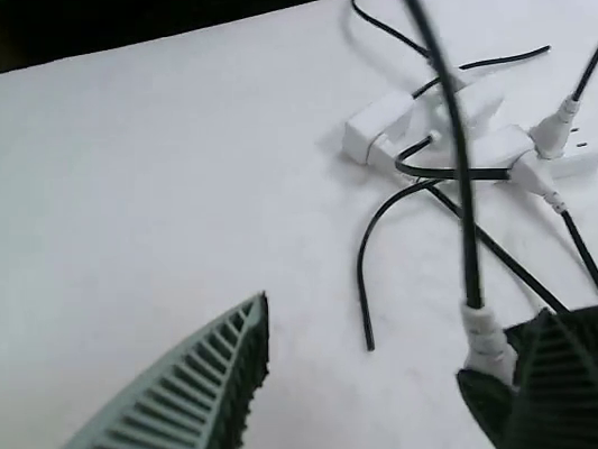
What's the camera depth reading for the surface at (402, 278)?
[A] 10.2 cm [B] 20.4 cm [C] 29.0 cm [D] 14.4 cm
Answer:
[C] 29.0 cm
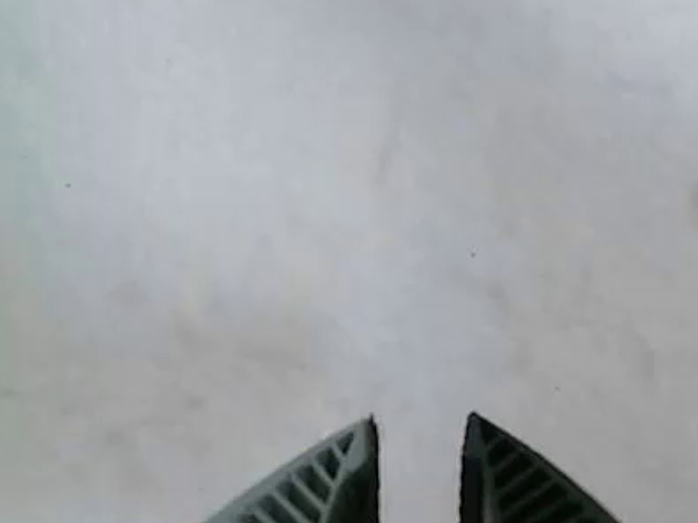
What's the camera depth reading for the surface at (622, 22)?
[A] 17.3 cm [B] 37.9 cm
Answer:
[A] 17.3 cm
